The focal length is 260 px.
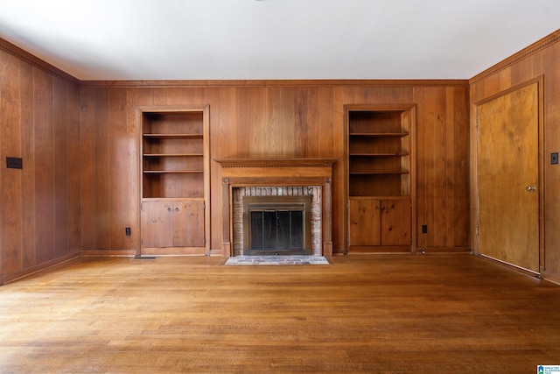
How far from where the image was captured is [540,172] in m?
2.71

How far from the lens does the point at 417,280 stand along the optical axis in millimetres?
2641

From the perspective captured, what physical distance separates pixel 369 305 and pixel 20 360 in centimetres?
230

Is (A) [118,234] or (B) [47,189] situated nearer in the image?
(B) [47,189]

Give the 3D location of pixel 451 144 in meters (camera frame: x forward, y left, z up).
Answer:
(3.70, -2.46, 0.61)

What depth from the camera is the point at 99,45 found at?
8.79 ft

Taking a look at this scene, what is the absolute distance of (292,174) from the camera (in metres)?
3.53

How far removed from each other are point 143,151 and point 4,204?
153cm

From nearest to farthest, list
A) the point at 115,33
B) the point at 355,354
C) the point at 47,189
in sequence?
the point at 355,354
the point at 115,33
the point at 47,189

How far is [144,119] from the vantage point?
3732 millimetres

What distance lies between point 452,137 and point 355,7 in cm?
255

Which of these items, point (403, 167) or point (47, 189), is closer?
point (47, 189)

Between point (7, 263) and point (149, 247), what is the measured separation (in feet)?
4.52

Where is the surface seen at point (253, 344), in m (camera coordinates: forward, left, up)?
(1.60, 0.17, -0.98)

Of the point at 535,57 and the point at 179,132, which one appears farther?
the point at 179,132

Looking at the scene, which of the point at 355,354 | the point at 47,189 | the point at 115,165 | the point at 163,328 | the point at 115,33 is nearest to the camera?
the point at 355,354

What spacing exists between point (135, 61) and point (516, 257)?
16.5 feet

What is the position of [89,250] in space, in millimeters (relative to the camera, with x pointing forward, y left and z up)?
(3646, 2689, -890)

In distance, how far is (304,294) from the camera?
2.31 m

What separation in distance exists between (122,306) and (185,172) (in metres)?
1.97

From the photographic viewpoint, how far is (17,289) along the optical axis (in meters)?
2.46

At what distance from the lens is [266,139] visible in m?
3.68

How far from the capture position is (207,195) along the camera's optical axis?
3656 millimetres
